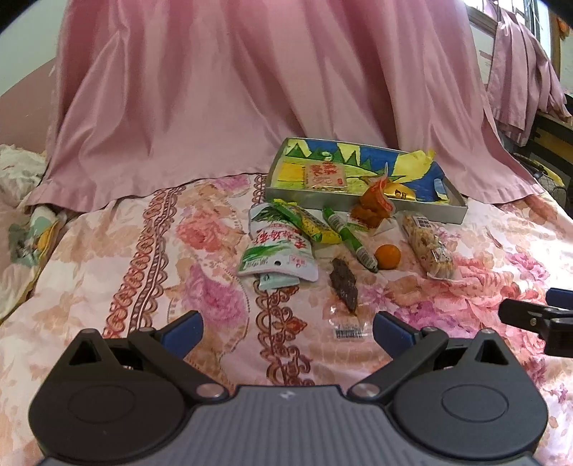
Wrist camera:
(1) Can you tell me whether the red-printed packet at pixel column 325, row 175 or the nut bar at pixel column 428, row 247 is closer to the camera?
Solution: the nut bar
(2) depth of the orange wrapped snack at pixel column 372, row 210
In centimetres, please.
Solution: 37 cm
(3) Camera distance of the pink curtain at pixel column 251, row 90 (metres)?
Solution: 0.55 m
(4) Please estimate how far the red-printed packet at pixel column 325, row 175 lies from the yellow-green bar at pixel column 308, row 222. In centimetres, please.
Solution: 17 cm
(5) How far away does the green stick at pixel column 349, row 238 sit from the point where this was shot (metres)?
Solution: 0.35 m
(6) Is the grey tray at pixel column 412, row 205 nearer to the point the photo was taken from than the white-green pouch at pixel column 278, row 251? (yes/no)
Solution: no
